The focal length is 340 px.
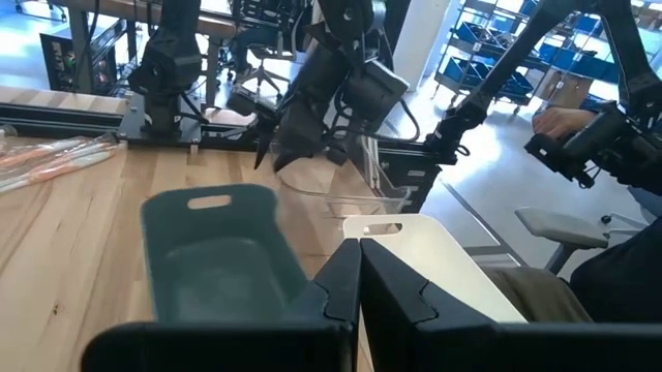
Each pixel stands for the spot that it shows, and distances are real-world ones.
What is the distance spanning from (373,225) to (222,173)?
0.28 m

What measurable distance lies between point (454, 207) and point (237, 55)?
7.577 feet

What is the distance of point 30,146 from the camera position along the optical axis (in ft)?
1.56

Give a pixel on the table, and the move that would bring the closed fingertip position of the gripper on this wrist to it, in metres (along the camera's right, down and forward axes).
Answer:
[62, 248], offset (-0.303, 0.045, 0.248)

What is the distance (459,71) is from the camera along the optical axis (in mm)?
3971

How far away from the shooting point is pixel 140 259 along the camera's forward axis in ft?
1.22

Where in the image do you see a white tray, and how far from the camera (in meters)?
(434,257), 0.426 meters

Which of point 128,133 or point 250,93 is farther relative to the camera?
point 128,133

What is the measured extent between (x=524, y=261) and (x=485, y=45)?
293.9cm

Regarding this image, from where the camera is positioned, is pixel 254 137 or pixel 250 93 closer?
pixel 250 93

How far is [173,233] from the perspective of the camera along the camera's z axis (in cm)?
36.9

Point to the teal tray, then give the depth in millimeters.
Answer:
[212,257], 376 millimeters

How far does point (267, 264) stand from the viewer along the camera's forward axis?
38.9cm

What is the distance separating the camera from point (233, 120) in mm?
690

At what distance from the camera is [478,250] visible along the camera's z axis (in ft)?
6.62

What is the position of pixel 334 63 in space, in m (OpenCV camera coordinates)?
(0.002, -0.154, 0.411)

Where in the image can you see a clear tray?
(336,191)

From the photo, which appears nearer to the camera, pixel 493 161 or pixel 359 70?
pixel 359 70

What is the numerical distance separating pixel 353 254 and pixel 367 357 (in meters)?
0.29

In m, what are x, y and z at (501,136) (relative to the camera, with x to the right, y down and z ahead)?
(2.055, -0.639, 4.077)

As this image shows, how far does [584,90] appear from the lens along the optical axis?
4881 millimetres
